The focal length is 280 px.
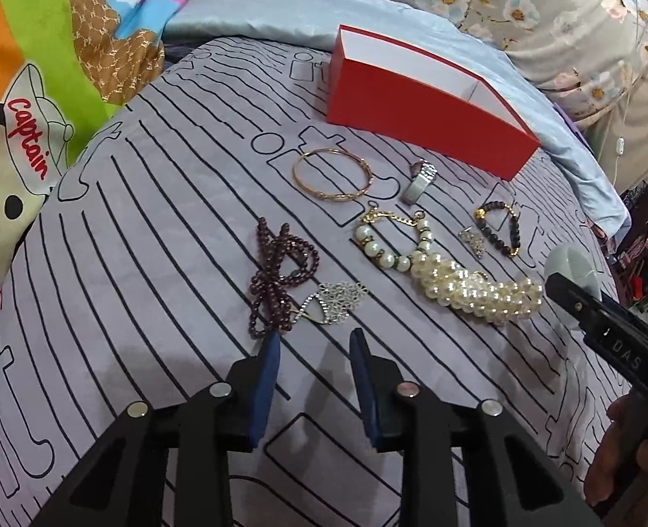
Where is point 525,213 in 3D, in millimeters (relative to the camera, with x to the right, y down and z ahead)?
(219, -53, 246)

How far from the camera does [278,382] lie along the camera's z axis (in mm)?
125

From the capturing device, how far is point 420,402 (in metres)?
0.069

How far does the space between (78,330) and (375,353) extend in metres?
0.163

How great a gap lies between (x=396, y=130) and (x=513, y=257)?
0.157m

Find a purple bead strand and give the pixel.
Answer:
(279, 272)

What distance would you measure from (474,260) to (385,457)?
0.499 feet

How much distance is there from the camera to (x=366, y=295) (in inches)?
6.27

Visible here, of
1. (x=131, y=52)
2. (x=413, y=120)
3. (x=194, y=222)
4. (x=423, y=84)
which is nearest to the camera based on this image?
(x=194, y=222)

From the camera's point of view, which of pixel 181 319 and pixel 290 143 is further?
pixel 290 143

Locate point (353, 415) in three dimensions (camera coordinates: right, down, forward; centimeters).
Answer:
(1.5, 7.4, 12.4)

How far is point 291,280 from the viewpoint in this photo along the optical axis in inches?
5.94

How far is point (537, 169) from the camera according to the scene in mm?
321

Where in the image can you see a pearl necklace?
(465, 285)

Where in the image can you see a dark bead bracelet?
[498, 230]

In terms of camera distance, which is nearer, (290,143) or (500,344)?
(500,344)

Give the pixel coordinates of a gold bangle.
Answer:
[332, 175]

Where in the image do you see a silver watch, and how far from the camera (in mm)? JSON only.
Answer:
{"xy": [422, 182], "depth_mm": 198}

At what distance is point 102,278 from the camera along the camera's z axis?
0.122m

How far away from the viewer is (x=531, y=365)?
0.524 ft

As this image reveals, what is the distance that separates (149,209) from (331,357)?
139 mm

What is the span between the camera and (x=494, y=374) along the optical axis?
15.1 cm
